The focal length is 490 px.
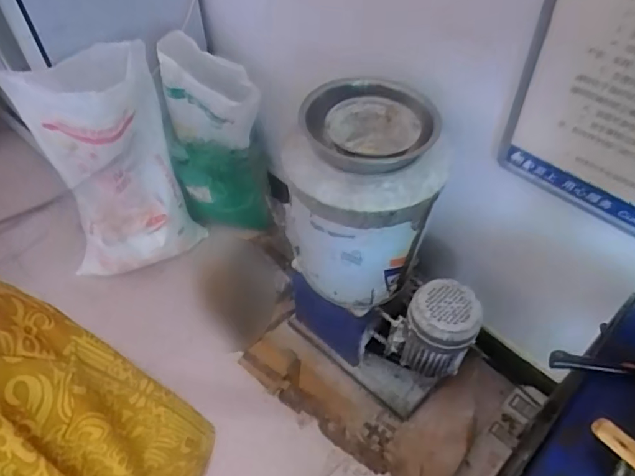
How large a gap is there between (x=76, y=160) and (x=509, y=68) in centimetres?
120.8

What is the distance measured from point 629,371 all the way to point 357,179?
539mm

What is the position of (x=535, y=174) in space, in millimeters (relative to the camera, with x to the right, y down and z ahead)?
(435, -126, 987)

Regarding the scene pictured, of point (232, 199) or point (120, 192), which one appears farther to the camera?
point (232, 199)

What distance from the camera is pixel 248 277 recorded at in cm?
172.5

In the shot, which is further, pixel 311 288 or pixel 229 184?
pixel 229 184

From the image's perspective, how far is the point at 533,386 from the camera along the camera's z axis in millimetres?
1330

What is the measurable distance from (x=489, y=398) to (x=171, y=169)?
1.199 meters

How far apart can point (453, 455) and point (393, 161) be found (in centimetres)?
81.1

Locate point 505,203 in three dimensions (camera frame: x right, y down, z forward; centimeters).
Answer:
(42.0, -7.7, 110.4)

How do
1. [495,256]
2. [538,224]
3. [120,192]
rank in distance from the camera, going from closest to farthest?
[538,224]
[495,256]
[120,192]

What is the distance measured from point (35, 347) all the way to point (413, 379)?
4.350ft

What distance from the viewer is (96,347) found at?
0.255 m

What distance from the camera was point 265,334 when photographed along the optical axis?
156.7 centimetres

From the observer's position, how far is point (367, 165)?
90.8 centimetres

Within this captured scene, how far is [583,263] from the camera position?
3.537 feet

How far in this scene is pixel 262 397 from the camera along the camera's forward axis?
1435mm

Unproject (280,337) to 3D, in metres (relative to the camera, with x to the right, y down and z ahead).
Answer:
(-0.119, 0.314, 1.555)

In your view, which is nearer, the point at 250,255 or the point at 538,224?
the point at 538,224

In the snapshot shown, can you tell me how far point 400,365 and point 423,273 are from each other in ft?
0.916

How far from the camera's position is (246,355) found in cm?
155.8

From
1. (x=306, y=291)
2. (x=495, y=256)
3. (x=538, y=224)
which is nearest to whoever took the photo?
(x=538, y=224)

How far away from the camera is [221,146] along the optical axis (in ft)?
5.167
